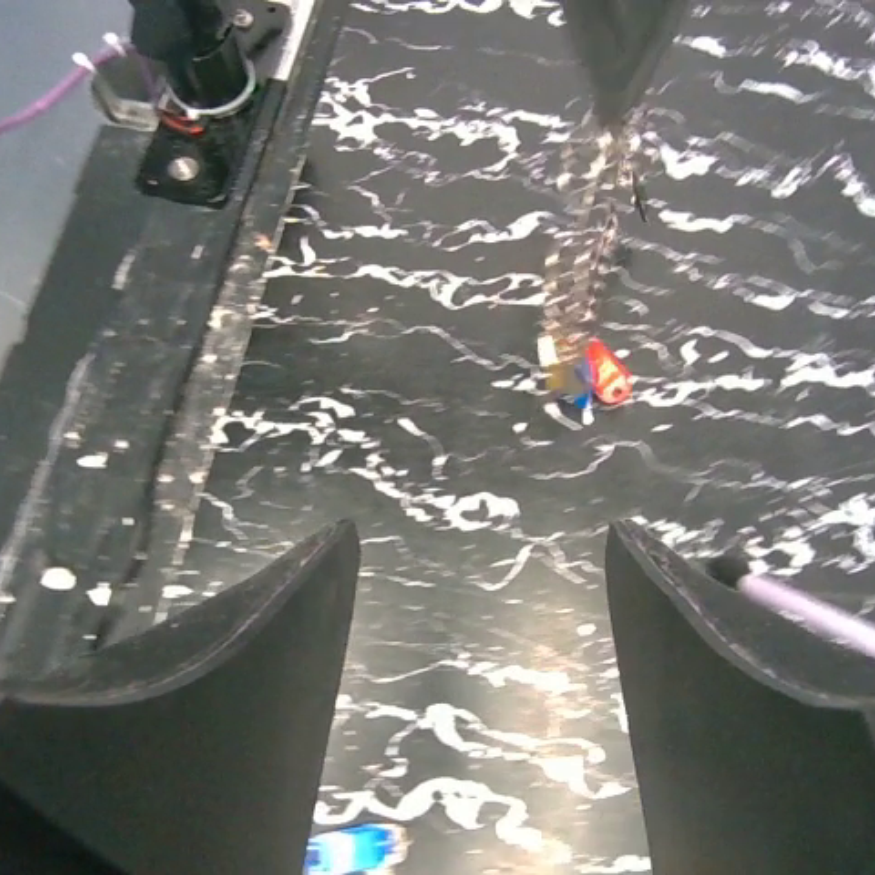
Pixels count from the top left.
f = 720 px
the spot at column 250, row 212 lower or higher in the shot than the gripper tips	higher
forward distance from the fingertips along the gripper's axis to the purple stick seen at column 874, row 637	73 millimeters
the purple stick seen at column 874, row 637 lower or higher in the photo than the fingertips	lower
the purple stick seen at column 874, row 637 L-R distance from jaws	192 millimeters to the right
